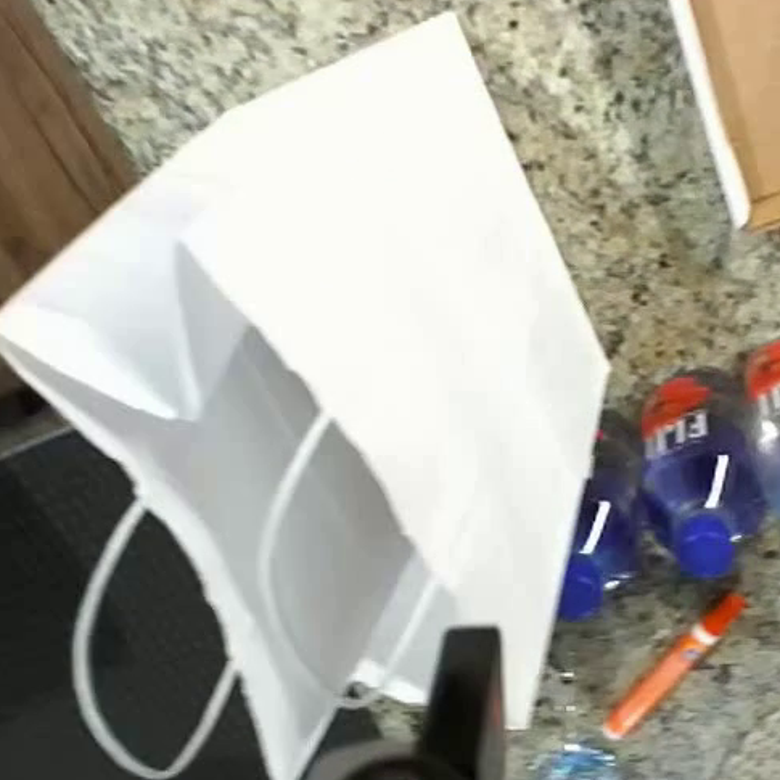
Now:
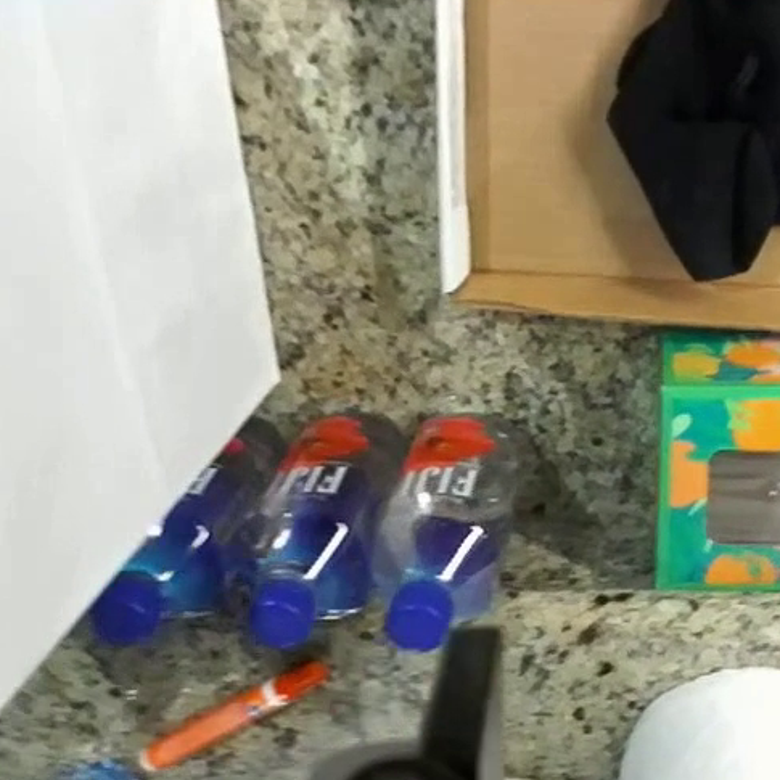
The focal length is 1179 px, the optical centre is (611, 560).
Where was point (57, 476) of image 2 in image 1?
[512, 470]
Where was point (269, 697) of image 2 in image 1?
[701, 637]
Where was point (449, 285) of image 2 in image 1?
[739, 220]
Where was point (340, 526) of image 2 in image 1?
[720, 458]
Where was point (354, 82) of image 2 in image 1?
[602, 78]
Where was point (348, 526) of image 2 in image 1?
[728, 456]
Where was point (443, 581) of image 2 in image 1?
out of view
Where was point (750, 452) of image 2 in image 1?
out of view
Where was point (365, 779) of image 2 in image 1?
on the gripper
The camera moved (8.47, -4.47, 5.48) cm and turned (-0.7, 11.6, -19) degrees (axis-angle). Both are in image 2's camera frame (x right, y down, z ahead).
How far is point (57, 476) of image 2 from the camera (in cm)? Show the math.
Match in image 1: (512, 470)
Lens distortion: small
With the camera's turn undone = (512, 470) rotated by (0.7, -11.6, 19) degrees = (307, 384)
Disparity in x = 307 - 57 = 250 px
Pixels from centre = 307 - 611 = -304 px
Depth = (focal length * move right - pixels from centre * move ahead) / disparity = (1179 * 8.47 - (-304) * 5.48) / 250 = (9986.13 - (-1665.92)) / 250 = 11652.05 / 250 = 46.6 cm
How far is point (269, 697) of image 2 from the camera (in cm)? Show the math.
Match in image 1: (701, 637)
Lens distortion: small
With the camera's turn undone = (701, 637) rotated by (0.7, -11.6, 19) degrees = (438, 609)
Disparity in x = 438 - 269 = 169 px
Pixels from centre = 438 - 611 = -173 px
Depth = (focal length * move right - pixels from centre * move ahead) / disparity = (1179 * 8.47 - (-173) * 5.48) / 169 = (9986.13 - (-948.04)) / 169 = 10934.17 / 169 = 64.7 cm
